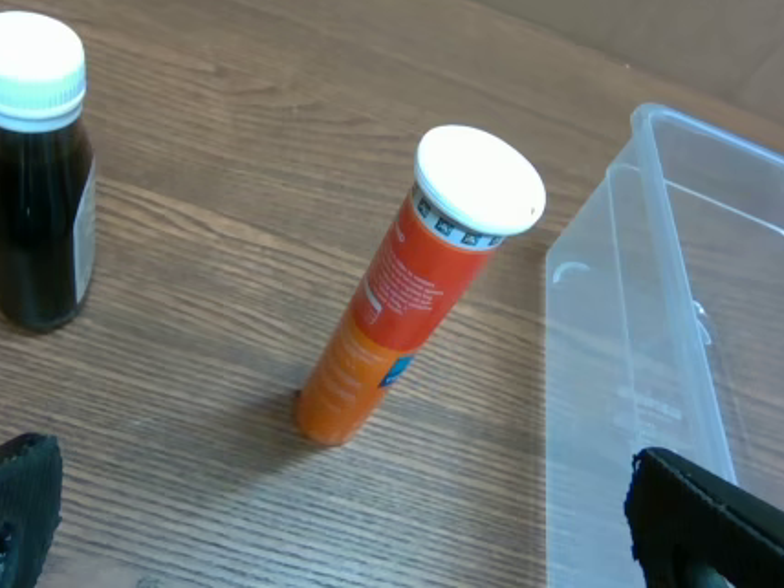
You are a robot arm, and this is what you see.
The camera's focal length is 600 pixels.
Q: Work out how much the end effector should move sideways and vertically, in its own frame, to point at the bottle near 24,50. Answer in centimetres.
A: left: 8.5 / up: 5.3
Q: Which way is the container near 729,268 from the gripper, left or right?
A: right
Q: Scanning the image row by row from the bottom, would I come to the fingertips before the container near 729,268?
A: yes
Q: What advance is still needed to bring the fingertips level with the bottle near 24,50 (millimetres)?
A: 96
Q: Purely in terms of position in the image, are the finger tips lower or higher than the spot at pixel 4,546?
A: higher
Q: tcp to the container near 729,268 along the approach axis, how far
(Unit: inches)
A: 9.4
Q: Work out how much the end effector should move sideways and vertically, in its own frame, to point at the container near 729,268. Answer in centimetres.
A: right: 22.7 / down: 8.5
